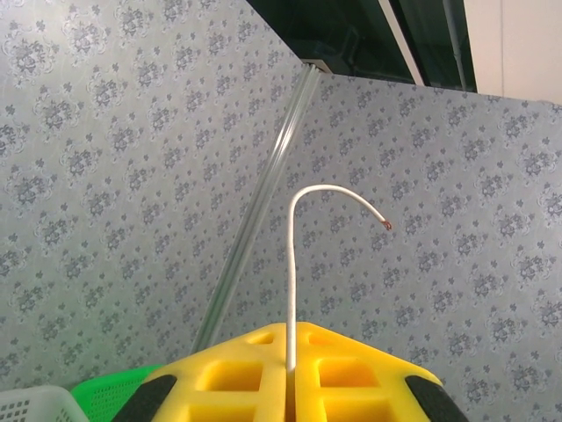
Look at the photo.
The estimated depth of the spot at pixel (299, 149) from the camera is 96.5 cm.
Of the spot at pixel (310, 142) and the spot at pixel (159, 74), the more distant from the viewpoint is the spot at pixel (310, 142).
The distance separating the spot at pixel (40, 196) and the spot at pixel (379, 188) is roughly 68.5 cm.
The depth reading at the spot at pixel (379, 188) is 82.7 cm.
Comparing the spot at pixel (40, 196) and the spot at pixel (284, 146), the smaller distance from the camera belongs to the spot at pixel (40, 196).
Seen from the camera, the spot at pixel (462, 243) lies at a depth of 71.6 cm.
